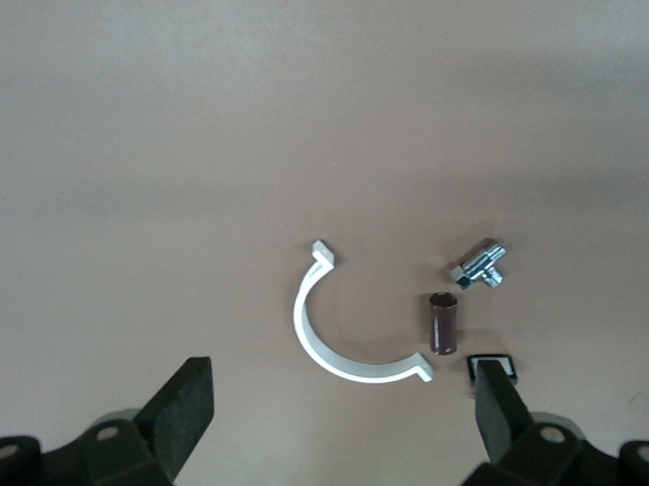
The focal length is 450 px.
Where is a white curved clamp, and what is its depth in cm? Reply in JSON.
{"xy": [351, 371], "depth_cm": 50.5}
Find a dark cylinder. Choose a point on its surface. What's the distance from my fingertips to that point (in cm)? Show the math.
Where the fingertips would meet: at (344, 384), depth: about 16.4 cm
Dark cylinder: at (444, 305), depth: about 46.2 cm
Ahead = object depth - fingertip depth = 46.2 - 16.4 = 29.8 cm
Right of the fingertips: about 8.5 cm
Down from the fingertips: about 3.1 cm
Distance = sqrt(ahead^2 + right^2 + down^2) = sqrt(29.8^2 + 8.5^2 + 3.1^2) = 31.1 cm
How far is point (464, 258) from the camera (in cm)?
46.7
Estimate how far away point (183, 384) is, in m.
0.130
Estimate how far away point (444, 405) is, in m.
0.536
